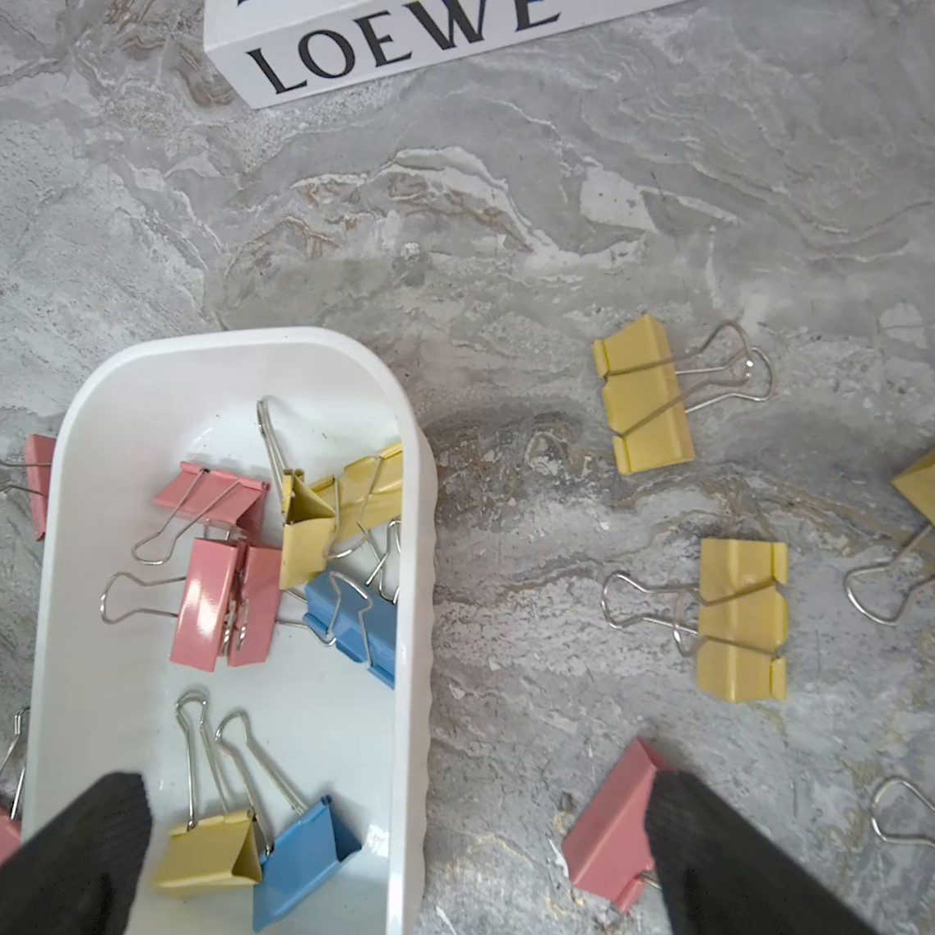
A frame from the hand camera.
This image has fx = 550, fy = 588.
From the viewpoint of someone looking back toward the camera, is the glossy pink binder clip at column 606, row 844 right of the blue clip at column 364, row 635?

no

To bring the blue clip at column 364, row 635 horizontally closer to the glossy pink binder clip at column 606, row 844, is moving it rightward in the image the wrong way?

no

